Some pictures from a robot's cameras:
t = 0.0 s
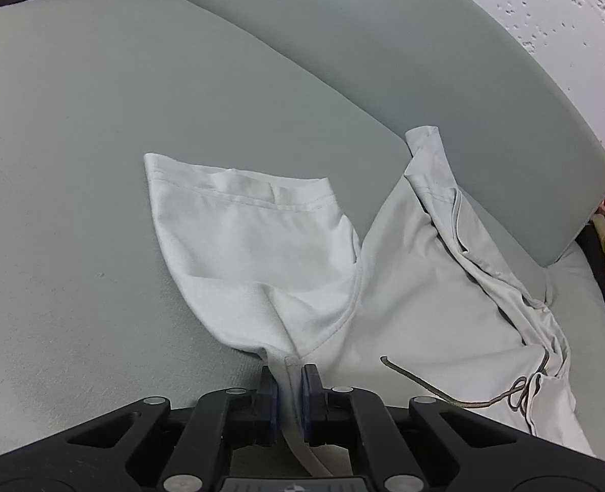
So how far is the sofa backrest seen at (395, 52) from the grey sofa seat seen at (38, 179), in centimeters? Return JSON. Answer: {"value_cm": 48.5}
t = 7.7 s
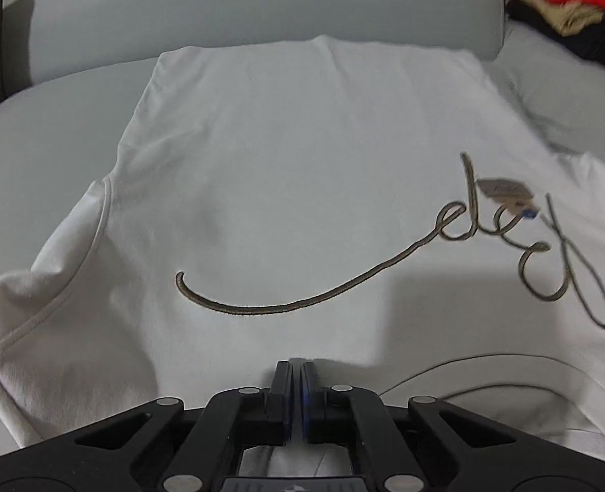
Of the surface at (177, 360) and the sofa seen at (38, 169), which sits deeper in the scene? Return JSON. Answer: {"value": "sofa seen at (38, 169)"}
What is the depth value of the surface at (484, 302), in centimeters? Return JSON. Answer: {"value_cm": 18.0}
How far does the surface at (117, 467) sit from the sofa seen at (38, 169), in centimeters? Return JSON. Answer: {"value_cm": 33.7}
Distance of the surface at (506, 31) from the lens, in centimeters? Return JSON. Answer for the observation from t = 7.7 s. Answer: {"value_cm": 49.9}
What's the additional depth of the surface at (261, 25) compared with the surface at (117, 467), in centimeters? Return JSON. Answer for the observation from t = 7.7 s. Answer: {"value_cm": 42.8}
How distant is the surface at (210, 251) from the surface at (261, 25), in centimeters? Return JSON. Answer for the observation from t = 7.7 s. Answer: {"value_cm": 43.0}
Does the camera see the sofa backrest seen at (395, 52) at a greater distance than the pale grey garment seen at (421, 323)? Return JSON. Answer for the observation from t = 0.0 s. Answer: {"value": true}
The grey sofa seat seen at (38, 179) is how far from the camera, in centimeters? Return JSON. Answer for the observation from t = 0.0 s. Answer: {"value_cm": 16.9}
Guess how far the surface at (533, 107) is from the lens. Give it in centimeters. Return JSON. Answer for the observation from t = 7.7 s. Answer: {"value_cm": 40.6}
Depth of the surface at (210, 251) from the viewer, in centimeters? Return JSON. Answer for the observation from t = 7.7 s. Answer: {"value_cm": 20.4}
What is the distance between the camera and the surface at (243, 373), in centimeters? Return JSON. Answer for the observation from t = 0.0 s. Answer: {"value_cm": 15.6}
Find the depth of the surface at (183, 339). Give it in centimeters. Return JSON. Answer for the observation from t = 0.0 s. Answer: {"value_cm": 15.6}
